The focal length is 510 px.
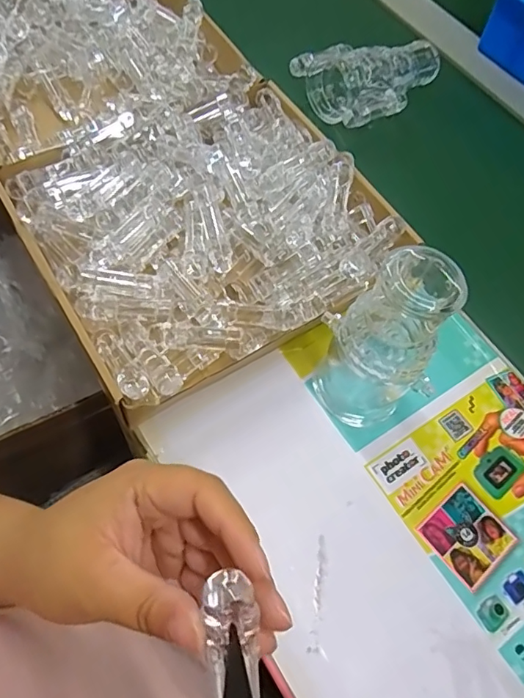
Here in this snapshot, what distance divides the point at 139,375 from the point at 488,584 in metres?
0.319

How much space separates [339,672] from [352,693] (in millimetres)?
16

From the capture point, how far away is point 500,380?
482 mm

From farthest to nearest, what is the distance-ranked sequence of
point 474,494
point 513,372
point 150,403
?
1. point 513,372
2. point 474,494
3. point 150,403

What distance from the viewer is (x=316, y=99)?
636 millimetres

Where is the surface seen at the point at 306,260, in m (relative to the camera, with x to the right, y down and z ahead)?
(0.040, -0.080, 0.462)

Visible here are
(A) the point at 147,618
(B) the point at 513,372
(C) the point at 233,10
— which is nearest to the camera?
(A) the point at 147,618

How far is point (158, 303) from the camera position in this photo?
0.450 meters

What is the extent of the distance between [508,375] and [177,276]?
32.8 cm

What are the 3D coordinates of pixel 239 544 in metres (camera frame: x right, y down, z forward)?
(-0.009, 0.076, 0.198)

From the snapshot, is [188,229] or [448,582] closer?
[448,582]

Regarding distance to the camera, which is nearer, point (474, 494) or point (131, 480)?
point (131, 480)

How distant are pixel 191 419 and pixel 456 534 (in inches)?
9.41

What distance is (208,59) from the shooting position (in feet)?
2.050

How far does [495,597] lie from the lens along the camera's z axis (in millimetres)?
396

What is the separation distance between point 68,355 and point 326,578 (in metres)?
0.453

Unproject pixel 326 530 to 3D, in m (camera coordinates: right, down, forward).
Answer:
(0.051, 0.144, 0.405)

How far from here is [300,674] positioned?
0.360 m

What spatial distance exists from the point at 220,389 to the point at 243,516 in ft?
0.838

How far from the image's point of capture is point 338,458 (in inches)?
16.63

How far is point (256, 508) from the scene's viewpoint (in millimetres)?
412

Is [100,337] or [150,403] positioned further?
[100,337]

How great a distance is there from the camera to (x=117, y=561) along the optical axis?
208 millimetres
